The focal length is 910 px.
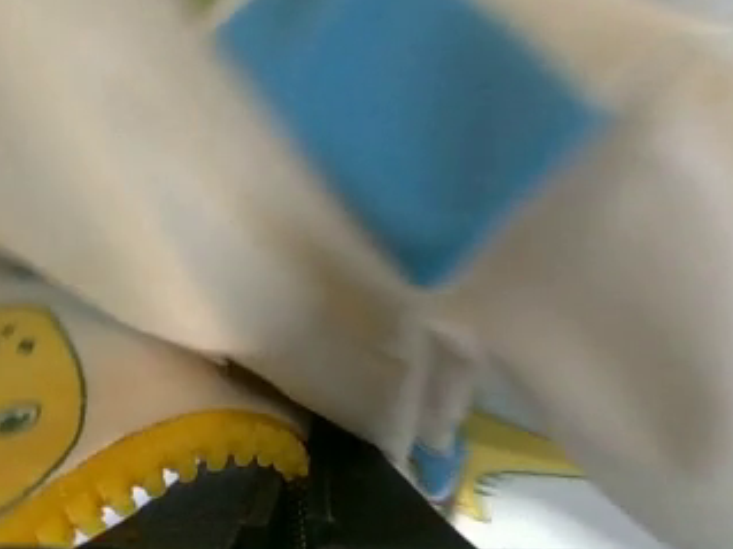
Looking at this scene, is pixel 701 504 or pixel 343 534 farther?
pixel 701 504

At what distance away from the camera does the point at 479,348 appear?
0.395ft

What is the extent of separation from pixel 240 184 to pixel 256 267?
0.011 m

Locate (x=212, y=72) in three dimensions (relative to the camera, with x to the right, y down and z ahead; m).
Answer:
(-0.019, -0.025, 0.113)

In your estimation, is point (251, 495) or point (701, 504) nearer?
point (251, 495)

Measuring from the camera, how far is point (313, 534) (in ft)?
0.273

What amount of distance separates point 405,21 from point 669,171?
3.6cm

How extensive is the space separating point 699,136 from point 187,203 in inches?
2.53

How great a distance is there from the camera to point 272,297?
0.398ft

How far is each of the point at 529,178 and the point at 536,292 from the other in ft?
0.051

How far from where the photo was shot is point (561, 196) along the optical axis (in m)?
0.112

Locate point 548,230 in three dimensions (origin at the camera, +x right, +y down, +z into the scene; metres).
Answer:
(0.023, -0.005, 0.114)

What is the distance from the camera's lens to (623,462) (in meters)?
0.123

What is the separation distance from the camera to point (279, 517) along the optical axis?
9.0 centimetres

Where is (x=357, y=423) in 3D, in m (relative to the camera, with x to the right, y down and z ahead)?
(-0.001, 0.020, 0.124)

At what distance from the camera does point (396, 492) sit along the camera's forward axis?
0.307 ft

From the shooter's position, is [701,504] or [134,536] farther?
[701,504]

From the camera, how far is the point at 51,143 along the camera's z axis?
113mm

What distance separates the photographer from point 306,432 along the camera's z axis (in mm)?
114

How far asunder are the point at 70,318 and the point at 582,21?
0.078 m
